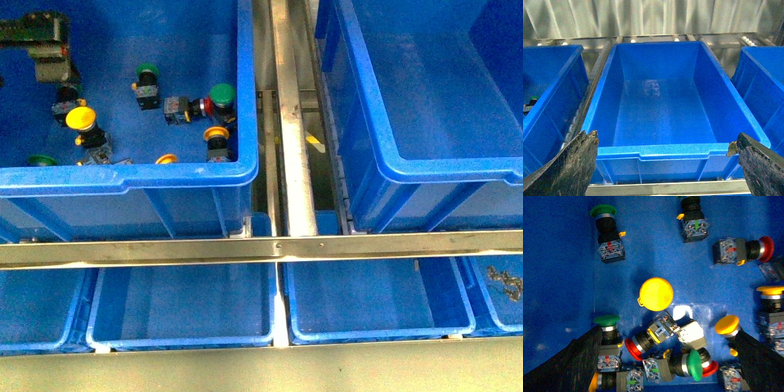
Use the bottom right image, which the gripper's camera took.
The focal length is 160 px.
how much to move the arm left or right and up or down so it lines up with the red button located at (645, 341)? Roughly 1.9 cm left and 9.5 cm down.
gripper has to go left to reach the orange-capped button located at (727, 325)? No
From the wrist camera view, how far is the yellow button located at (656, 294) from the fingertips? It's 8.2 cm.
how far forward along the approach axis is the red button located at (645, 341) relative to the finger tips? Something like 8.4 cm.
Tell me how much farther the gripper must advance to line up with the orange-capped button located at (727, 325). 10.0 cm in the pointing direction.
